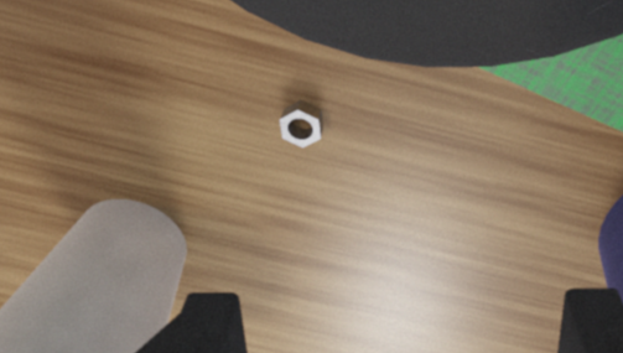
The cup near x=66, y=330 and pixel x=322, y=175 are twelve centimetres apart.
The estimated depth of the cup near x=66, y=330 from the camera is twenty-seven centimetres.
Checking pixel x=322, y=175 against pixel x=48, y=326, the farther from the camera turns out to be pixel x=322, y=175.
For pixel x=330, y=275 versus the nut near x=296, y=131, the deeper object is pixel x=330, y=275.
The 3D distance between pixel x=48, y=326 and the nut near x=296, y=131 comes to twelve centimetres.
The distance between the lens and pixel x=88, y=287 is twenty-nine centimetres.
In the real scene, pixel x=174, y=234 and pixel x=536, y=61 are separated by nineteen centimetres, point to point.
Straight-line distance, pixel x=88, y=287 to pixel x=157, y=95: eight centimetres.
